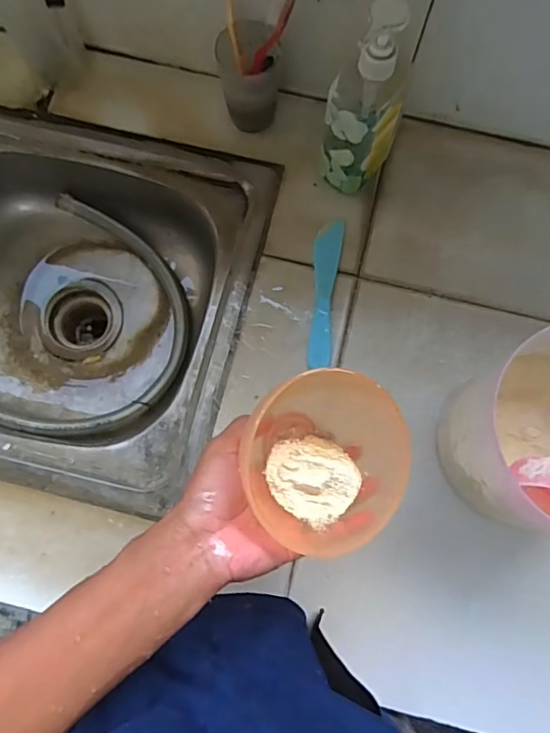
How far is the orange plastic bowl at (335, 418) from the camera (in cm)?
36.5
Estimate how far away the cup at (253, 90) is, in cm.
55.2
